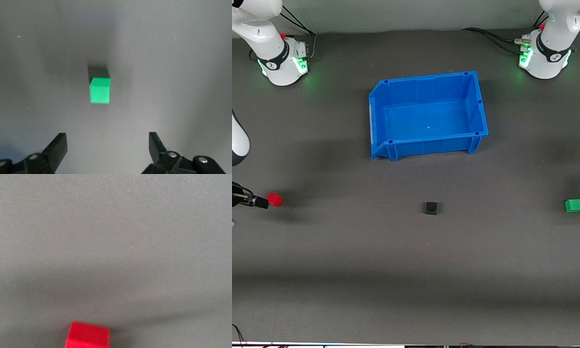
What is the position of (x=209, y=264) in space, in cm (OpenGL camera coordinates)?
(8.0, -0.3, -24.0)

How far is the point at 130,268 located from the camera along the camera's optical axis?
238 millimetres

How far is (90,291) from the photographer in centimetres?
24.0

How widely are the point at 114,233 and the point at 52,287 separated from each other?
73 mm

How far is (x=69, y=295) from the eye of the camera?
0.240 metres

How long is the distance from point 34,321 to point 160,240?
134mm

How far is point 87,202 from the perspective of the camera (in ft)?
0.738

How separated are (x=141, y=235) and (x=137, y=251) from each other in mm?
14

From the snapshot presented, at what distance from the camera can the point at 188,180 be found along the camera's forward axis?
0.226m

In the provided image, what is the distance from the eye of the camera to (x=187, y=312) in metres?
0.248

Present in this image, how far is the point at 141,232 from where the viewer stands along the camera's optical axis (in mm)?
232

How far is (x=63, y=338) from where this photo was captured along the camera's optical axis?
248mm

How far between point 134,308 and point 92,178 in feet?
0.386

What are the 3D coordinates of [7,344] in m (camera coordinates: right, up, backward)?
(-0.103, -0.078, -0.246)

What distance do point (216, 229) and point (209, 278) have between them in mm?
42

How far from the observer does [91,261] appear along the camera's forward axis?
0.235m

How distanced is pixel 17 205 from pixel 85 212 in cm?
5.7

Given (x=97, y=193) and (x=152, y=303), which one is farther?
(x=152, y=303)

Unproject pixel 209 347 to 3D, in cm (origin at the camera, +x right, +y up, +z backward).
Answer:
(8.6, -8.0, -25.6)
